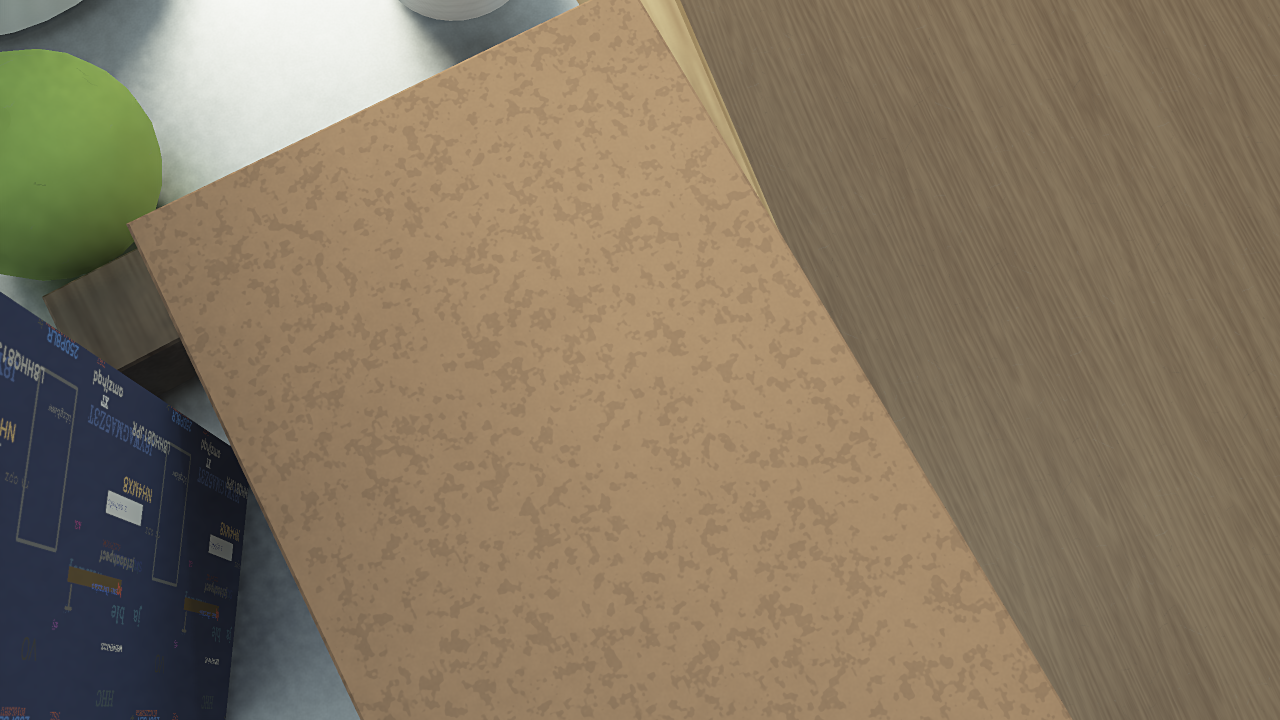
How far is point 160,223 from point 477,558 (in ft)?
0.368

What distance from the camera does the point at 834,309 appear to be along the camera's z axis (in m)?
1.317

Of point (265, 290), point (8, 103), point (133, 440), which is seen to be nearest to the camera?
point (133, 440)

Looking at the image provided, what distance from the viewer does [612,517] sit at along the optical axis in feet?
1.013

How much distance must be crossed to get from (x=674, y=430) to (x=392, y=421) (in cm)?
6.5

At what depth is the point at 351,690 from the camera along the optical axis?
0.981ft

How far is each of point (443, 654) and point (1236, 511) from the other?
114.0 cm

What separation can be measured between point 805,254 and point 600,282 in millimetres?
1026

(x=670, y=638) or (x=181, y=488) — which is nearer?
(x=670, y=638)

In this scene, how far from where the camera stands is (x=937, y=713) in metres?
0.298

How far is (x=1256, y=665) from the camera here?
48.50 inches

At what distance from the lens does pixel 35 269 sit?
369 millimetres

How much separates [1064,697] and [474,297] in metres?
1.045

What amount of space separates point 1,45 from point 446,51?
0.453 ft

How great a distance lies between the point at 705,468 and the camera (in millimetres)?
312

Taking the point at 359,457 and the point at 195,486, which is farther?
the point at 195,486

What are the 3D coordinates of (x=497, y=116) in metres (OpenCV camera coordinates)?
(-0.035, -0.060, 0.334)

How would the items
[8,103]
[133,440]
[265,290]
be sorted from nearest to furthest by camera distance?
[133,440] < [265,290] < [8,103]

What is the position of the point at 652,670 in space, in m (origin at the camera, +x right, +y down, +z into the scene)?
(0.003, 0.069, 0.300)

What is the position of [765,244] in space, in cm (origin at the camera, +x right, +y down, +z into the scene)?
(3.0, -2.8, 32.6)

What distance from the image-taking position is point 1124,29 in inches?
54.88

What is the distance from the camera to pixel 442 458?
0.312 m
